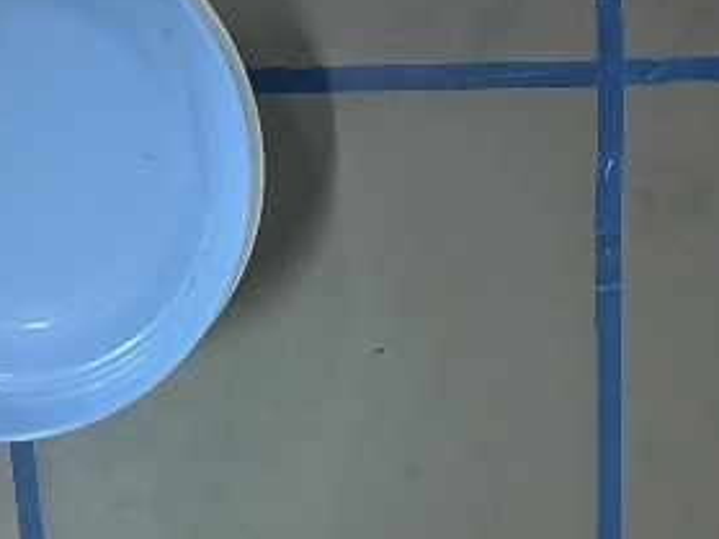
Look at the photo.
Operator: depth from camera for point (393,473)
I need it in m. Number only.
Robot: 0.500
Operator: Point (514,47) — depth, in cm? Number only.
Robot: 46.1
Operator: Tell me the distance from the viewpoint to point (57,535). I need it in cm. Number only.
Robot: 53.1
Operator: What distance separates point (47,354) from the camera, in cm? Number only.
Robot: 49.7
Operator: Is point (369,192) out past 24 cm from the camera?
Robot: Yes.
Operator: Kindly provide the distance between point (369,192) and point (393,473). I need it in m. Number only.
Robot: 0.118
